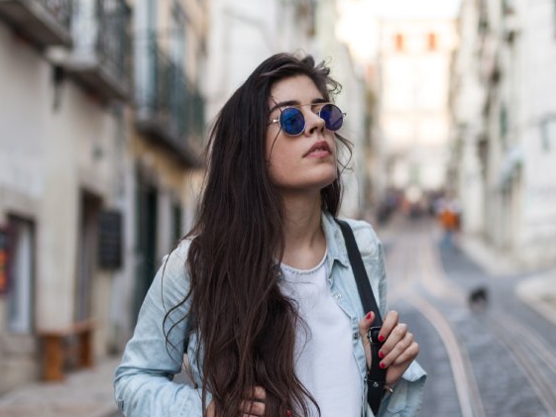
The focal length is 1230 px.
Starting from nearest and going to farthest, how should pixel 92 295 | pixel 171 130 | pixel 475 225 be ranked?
pixel 92 295, pixel 171 130, pixel 475 225

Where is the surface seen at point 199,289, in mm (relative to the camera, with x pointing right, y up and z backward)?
(-157, -163, -2463)

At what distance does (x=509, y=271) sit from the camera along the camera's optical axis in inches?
1277

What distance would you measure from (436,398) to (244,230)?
28.0ft

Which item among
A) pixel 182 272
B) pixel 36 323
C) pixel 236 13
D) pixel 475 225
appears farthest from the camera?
pixel 475 225

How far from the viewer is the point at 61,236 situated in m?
15.1

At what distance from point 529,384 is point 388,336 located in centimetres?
916

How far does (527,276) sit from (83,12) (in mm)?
17276

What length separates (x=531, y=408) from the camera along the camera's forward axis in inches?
395

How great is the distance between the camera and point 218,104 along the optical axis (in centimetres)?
2966

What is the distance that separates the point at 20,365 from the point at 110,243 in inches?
148

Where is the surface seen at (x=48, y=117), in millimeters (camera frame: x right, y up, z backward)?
(-2731, 1083, -14548)

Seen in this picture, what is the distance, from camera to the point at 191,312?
249 centimetres

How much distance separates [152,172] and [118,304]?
313 cm

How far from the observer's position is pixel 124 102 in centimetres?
1760

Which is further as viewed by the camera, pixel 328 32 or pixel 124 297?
pixel 328 32

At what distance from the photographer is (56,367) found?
1386 centimetres

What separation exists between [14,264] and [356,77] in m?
52.5

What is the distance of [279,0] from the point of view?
122 feet

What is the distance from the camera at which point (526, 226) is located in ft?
107

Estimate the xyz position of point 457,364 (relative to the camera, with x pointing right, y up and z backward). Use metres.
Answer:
(1.88, -1.63, -12.89)

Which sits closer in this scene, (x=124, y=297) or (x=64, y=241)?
(x=64, y=241)

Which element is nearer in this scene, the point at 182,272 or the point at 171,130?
the point at 182,272
